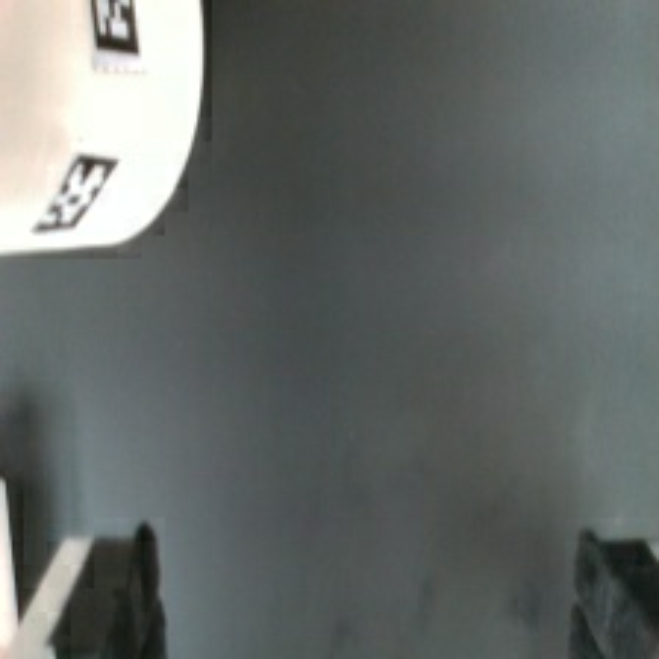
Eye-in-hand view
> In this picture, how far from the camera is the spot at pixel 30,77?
103 mm
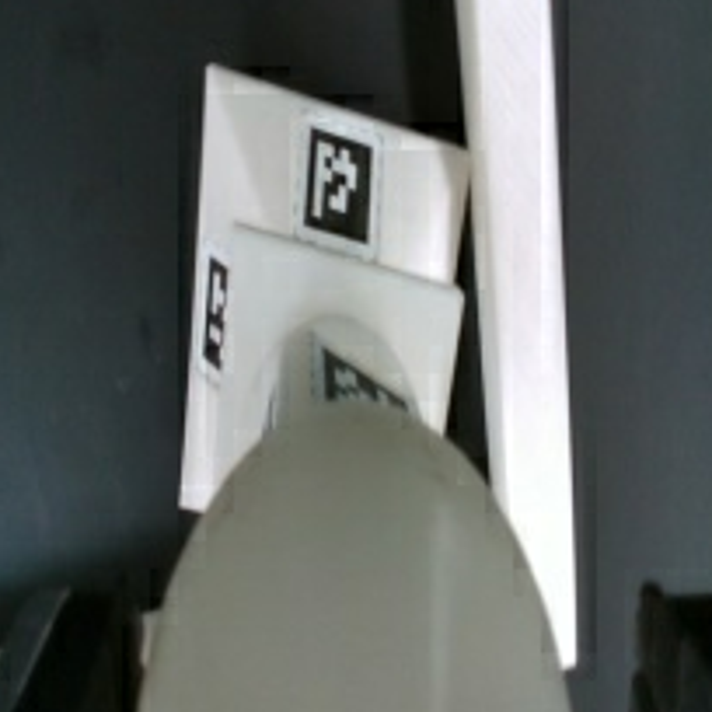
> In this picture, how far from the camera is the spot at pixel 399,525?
78 mm
